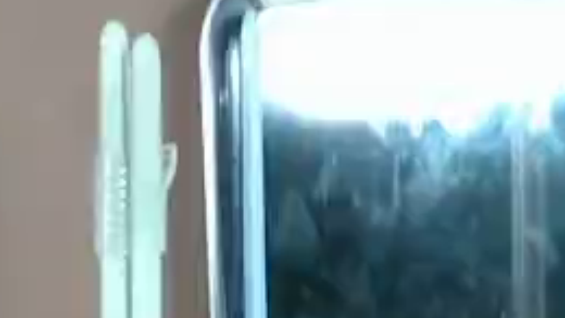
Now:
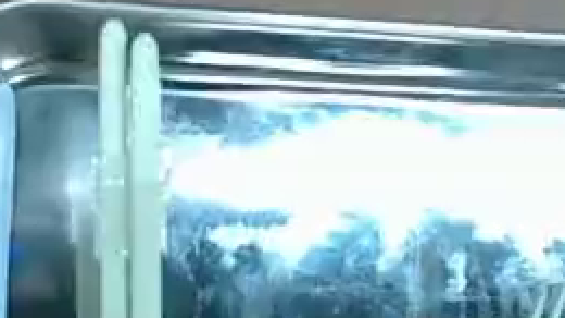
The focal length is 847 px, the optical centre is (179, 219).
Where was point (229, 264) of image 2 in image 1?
[416, 136]
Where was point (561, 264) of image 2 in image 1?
out of view
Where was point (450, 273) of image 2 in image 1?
out of view
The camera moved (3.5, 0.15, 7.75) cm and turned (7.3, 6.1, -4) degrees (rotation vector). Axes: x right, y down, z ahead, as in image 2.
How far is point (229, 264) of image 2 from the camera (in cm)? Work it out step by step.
Match in image 1: (416, 136)
Lens distortion: small
With the camera's turn undone = (416, 136) rotated by (-7.3, -6.1, 4) degrees = (322, 258)
Disparity in x = 322 - 229 = 93 px
Pixels from centre = 322 - 179 = 143 px
Depth = (focal length * move right - pixels from centre * move ahead) / disparity = (847 * 3.5 - 143 * 7.75) / 93 = (2964.5 - 1108.25) / 93 = 1856.25 / 93 = 20.0 cm
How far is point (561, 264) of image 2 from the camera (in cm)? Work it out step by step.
Match in image 1: out of view, so can't triangulate
Depth ~ 21.0 cm
